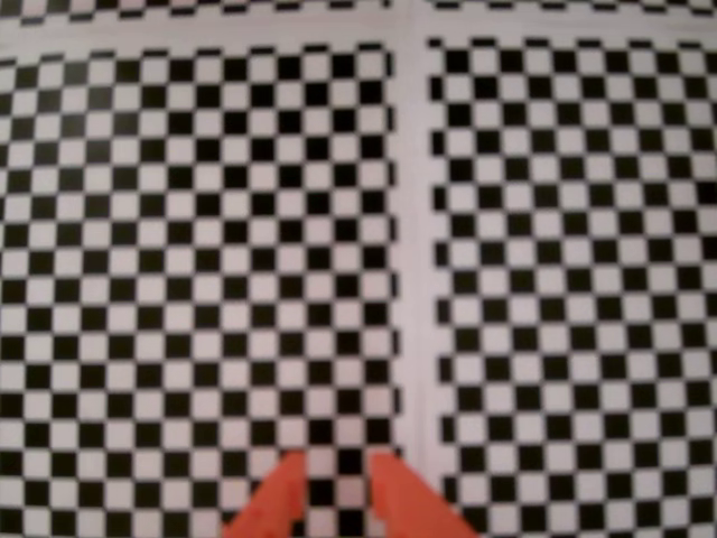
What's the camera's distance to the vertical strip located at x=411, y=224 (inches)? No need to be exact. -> 3 inches
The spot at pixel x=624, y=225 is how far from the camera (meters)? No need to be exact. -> 0.09 meters
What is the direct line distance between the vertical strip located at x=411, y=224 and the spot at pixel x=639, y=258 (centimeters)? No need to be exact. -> 5 centimeters
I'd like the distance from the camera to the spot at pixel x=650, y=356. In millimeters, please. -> 87 millimeters
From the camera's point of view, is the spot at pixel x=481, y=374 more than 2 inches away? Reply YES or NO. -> YES
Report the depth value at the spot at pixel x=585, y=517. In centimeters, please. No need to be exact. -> 9 centimeters
